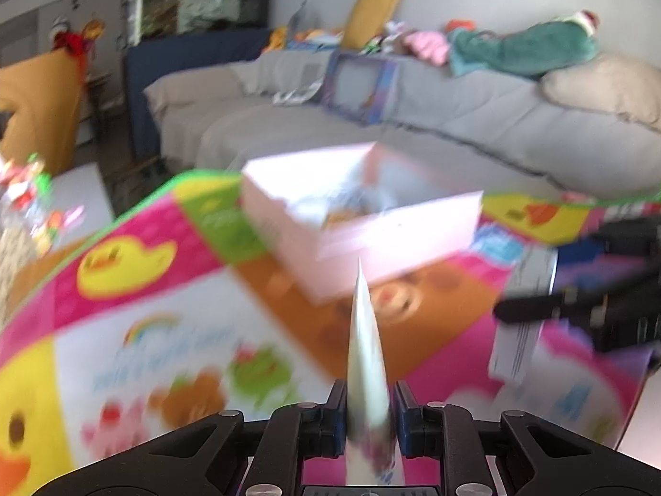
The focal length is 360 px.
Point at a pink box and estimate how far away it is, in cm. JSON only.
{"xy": [434, 221], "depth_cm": 33.5}
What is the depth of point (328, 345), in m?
0.27
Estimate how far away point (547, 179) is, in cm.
85.6
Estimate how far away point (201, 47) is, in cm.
158.2
